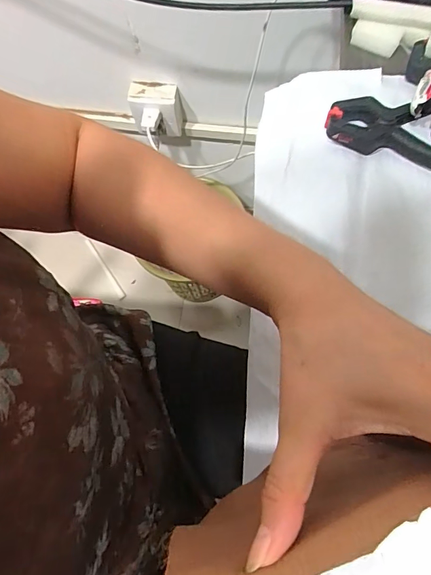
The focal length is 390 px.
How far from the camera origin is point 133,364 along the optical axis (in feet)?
1.301

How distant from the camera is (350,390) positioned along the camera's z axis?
17.3 cm

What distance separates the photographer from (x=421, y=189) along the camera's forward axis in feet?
1.195

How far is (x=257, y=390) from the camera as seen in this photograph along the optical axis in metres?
0.352

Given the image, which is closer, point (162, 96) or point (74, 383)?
point (74, 383)

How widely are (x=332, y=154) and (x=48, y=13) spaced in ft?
1.801

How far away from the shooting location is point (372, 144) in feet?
1.204

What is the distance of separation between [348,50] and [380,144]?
0.144m

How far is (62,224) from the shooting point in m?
0.321

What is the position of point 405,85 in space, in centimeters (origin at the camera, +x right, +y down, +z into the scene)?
(19.8, -21.0, 40.6)

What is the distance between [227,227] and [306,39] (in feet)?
1.638

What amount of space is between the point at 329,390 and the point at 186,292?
84.0cm

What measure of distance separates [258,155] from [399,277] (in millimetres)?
182

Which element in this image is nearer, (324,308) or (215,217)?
(324,308)

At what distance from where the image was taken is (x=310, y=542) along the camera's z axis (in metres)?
0.159

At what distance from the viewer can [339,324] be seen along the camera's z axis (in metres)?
0.189

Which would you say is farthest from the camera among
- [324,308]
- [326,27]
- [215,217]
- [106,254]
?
[106,254]

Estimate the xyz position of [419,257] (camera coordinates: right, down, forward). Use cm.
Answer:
(18.1, -2.6, 34.5)

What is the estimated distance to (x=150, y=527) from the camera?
13.49 inches

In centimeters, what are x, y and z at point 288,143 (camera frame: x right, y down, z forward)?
(7.6, -14.8, 40.4)

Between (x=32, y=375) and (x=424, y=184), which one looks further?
(x=424, y=184)

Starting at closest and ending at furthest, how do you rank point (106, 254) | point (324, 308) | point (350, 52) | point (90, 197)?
1. point (324, 308)
2. point (90, 197)
3. point (350, 52)
4. point (106, 254)

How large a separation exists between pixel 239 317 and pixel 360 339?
0.888 meters
